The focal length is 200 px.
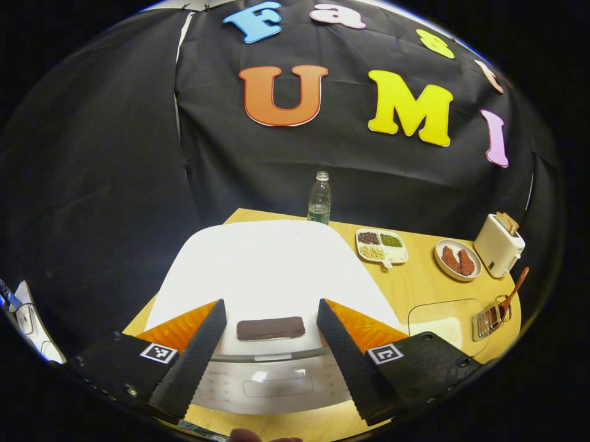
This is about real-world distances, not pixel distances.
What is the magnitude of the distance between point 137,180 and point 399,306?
2.751 feet

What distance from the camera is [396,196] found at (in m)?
0.649

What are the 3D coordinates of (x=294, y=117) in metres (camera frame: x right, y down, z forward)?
(0.006, -0.392, 0.570)

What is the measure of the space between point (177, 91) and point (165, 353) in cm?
88.8

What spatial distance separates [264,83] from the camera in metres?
0.511

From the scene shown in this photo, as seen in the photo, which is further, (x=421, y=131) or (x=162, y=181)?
(x=162, y=181)

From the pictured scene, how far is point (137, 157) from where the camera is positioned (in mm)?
463

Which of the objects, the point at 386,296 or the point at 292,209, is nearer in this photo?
the point at 386,296

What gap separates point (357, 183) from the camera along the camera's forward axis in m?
0.646

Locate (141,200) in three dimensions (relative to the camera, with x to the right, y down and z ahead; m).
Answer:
(-0.527, -0.084, 0.520)

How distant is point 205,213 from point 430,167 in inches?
36.65

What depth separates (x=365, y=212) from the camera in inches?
27.37

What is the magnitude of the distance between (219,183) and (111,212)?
16.98 inches

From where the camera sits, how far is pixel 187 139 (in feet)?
2.036

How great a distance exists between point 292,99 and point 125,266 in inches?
35.15

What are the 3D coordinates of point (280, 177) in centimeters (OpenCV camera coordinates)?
(-4.9, -17.4, 66.7)

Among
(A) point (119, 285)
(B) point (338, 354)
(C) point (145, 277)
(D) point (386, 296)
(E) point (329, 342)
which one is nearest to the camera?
(B) point (338, 354)

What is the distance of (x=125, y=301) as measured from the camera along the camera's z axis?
480 mm

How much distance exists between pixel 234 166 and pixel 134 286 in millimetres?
665

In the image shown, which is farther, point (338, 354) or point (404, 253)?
point (404, 253)

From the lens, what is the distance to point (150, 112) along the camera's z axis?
0.439 meters

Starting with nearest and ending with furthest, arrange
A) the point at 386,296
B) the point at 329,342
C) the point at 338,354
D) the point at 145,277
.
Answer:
the point at 338,354, the point at 329,342, the point at 386,296, the point at 145,277

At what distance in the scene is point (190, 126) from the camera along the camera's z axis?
1.951ft
